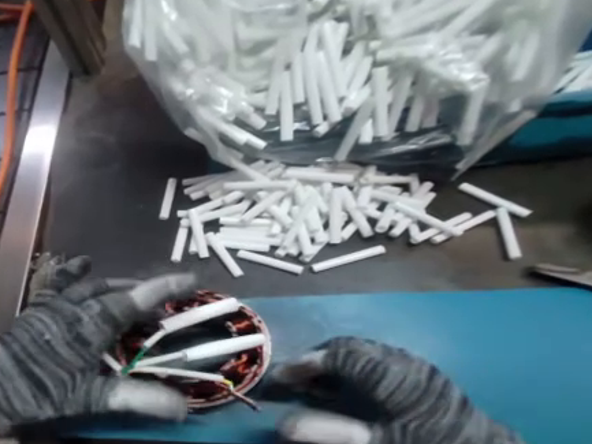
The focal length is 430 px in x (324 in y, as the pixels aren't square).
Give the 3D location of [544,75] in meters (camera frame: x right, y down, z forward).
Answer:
(0.147, -0.115, 0.374)

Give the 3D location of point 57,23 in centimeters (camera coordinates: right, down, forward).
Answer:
(-26.8, -29.5, 50.5)

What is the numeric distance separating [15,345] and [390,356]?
8.66 inches

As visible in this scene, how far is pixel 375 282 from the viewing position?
1.302 feet

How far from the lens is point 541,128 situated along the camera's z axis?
0.451 metres

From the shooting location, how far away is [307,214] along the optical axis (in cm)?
40.6

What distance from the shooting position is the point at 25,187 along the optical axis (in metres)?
0.457

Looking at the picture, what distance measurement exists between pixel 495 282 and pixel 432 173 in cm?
14.2

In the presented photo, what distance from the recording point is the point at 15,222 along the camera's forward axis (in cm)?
42.9

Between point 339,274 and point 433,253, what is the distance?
0.082 m

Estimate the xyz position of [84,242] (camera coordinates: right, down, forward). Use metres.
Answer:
(-0.215, 0.021, 0.413)

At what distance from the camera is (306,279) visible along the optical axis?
1.286ft

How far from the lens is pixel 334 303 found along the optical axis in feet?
1.246

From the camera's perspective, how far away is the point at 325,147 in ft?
1.319

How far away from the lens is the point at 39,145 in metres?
0.496
